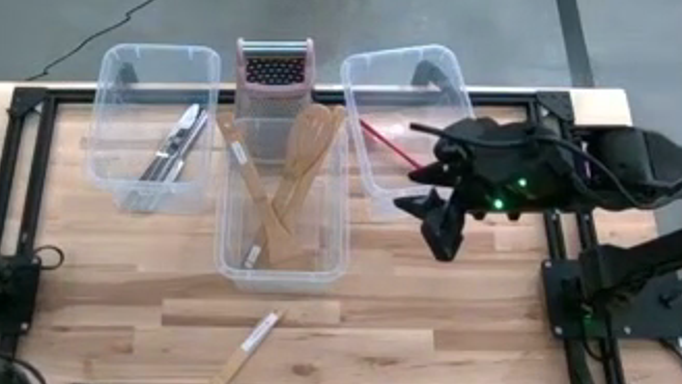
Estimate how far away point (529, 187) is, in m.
0.628
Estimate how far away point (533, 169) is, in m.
0.602
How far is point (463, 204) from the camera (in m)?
0.731
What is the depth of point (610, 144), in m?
0.631
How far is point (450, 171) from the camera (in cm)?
68.6
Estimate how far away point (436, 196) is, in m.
0.739
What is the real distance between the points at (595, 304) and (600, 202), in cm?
36.3
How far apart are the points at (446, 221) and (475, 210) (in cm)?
6.0
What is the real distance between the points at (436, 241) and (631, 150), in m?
0.204
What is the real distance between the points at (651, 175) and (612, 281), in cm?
31.8
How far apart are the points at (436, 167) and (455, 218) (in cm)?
10.5
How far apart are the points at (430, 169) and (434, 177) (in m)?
0.014
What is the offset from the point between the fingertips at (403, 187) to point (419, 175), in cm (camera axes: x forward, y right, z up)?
-0.1, 2.0, 1.5
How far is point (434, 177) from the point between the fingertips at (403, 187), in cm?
3.9
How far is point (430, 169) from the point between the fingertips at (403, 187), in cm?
4.0
